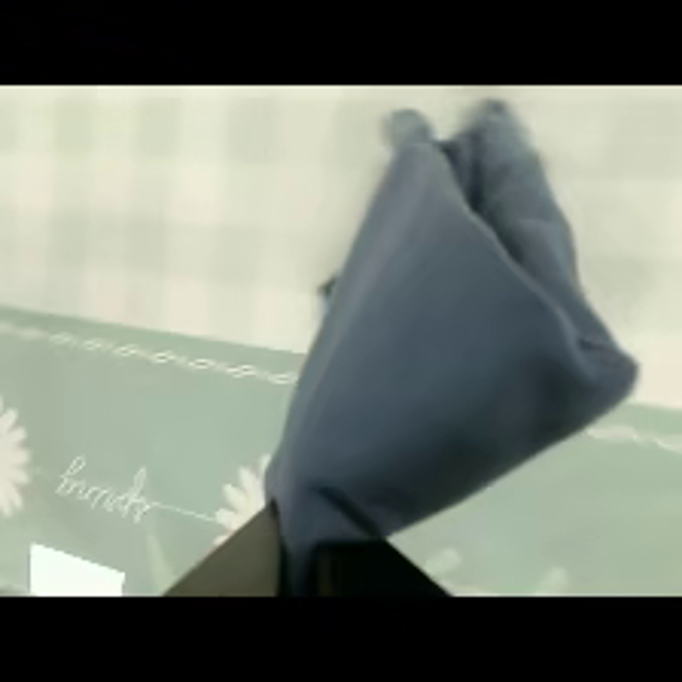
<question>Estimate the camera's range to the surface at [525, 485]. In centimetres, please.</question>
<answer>42.0 cm</answer>
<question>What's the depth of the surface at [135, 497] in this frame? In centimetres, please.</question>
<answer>56.9 cm</answer>
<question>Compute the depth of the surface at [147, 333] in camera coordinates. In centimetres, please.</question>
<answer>53.5 cm</answer>
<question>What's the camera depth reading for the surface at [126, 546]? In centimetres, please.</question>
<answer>58.2 cm</answer>
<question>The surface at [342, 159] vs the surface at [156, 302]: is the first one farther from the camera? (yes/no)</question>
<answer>no</answer>
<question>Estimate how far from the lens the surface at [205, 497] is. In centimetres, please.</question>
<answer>53.5 cm</answer>
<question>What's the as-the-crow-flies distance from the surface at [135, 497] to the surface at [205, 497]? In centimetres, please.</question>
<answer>7.1 cm</answer>
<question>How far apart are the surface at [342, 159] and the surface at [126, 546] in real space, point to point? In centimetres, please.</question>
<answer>35.7 cm</answer>
